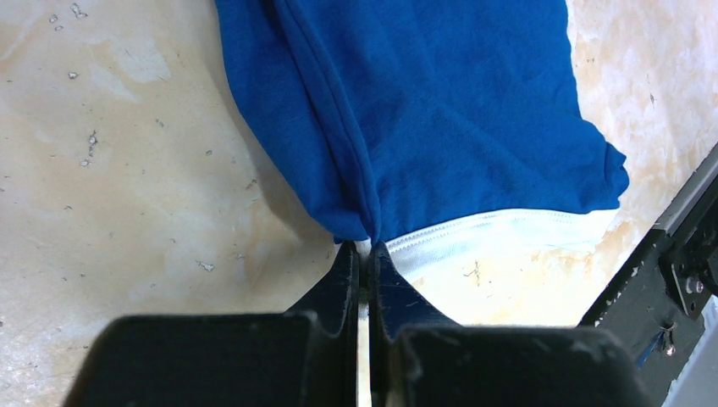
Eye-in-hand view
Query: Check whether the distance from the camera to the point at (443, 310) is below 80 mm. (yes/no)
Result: No.
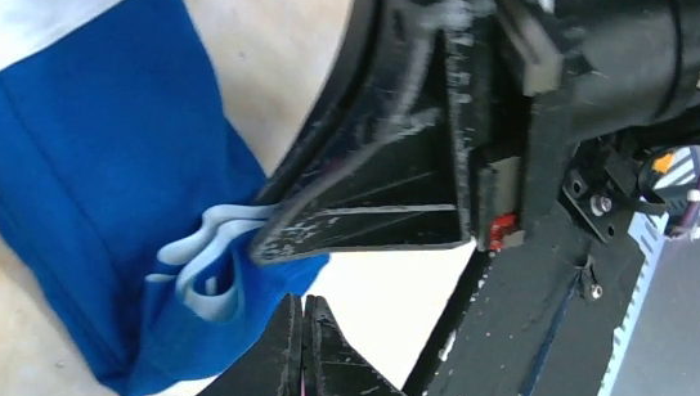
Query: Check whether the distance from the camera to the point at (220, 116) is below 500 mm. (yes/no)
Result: Yes.
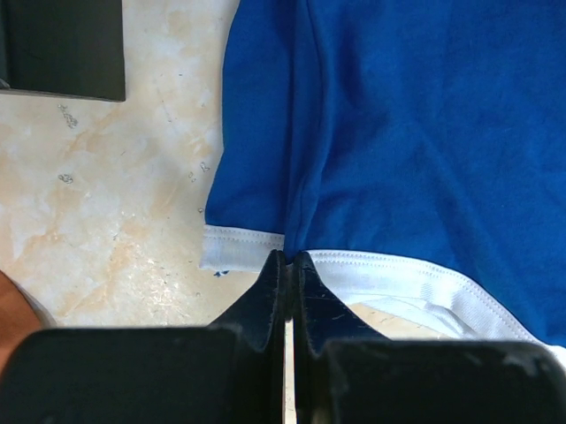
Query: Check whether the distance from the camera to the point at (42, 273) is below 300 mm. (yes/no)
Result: Yes.
